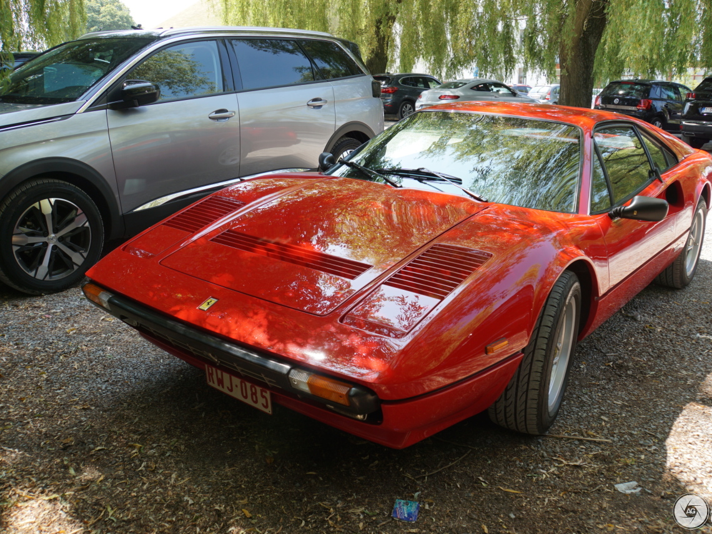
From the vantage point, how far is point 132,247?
2.85m

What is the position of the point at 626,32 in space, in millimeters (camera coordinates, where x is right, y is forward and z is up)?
(4941, 10900, 4274)

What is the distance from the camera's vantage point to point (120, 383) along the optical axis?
3.05 metres

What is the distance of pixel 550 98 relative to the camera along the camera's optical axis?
2996 centimetres

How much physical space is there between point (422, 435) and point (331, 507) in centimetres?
43

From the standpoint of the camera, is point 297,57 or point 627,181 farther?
point 297,57

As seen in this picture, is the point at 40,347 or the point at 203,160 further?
the point at 203,160

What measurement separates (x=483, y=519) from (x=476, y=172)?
5.67ft

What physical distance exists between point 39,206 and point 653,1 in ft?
34.7

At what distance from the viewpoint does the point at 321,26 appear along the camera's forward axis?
16.1 metres

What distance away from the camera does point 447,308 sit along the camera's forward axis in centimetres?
210

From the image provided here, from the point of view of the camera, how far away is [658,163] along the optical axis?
398cm

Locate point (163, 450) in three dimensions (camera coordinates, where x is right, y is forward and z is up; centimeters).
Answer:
(-79, 248, -75)

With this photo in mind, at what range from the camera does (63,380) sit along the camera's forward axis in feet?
10.0

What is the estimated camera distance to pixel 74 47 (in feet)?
16.2

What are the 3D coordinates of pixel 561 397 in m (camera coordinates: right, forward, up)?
(0.97, 2.81, -0.61)

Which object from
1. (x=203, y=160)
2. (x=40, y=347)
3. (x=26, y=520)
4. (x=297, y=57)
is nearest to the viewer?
(x=26, y=520)

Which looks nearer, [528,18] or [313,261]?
[313,261]

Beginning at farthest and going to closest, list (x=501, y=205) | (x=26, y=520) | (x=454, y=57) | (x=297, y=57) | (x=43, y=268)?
1. (x=454, y=57)
2. (x=297, y=57)
3. (x=43, y=268)
4. (x=501, y=205)
5. (x=26, y=520)

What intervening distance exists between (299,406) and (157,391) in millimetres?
1101

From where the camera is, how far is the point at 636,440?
2.67 metres

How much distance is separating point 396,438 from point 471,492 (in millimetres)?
473

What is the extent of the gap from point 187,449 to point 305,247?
3.18 feet
